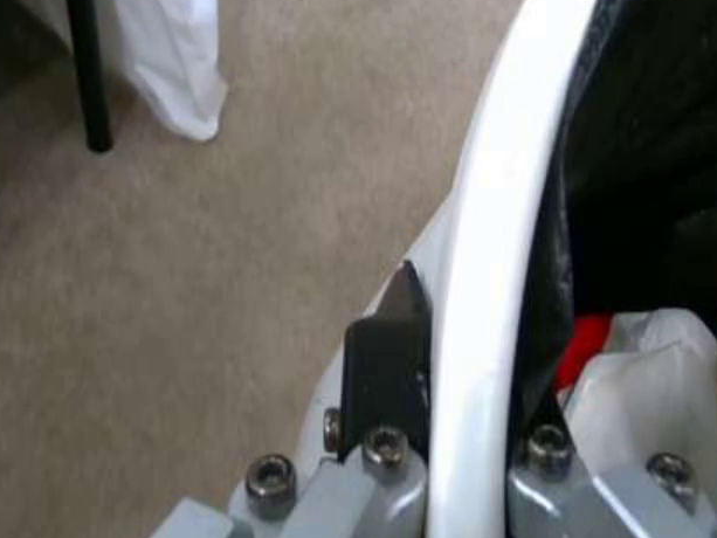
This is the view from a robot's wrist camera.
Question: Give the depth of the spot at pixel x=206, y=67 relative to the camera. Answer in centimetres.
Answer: approximately 58 cm

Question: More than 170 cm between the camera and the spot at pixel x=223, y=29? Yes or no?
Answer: no

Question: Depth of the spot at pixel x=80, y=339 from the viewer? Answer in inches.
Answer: approximately 20 in

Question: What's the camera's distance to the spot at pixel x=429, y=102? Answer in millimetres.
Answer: approximately 738 mm

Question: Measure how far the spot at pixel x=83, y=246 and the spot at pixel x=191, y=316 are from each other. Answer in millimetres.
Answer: approximately 134 mm

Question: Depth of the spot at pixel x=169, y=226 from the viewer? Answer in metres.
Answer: approximately 0.57 m

